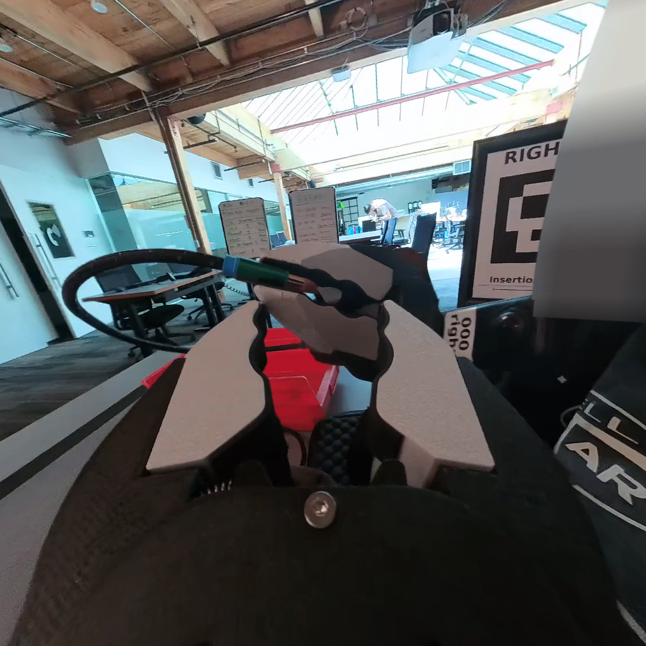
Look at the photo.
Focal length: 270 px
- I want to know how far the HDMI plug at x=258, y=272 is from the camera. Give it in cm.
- 13.7 cm
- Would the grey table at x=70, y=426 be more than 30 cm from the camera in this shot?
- yes
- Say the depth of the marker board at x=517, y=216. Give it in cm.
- 47.5 cm
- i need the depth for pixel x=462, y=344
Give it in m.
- 0.195 m
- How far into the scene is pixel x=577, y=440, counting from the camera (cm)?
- 20.4 cm
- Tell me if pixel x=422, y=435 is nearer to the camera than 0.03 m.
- no
